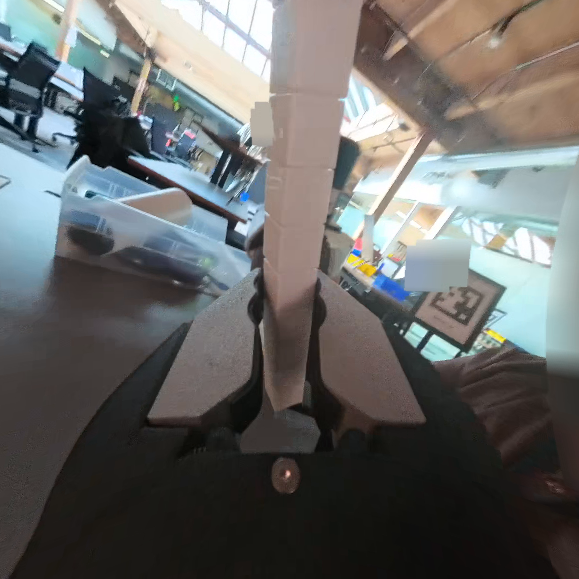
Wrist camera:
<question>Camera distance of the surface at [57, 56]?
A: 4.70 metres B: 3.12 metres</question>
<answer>A: 4.70 metres</answer>
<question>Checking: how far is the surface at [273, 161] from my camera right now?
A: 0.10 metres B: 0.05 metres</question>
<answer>A: 0.10 metres</answer>
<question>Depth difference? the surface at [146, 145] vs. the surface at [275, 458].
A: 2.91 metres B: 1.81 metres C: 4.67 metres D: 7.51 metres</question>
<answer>B: 1.81 metres</answer>
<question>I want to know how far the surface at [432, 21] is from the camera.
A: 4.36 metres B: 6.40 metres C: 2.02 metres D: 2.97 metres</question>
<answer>D: 2.97 metres</answer>
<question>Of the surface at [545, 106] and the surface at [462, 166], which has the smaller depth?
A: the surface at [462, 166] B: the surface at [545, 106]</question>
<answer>B: the surface at [545, 106]</answer>
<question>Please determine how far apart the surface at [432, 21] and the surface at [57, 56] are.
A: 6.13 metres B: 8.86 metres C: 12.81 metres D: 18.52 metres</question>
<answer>A: 6.13 metres</answer>
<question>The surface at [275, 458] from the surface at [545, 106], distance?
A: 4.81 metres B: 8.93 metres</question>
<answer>A: 4.81 metres</answer>
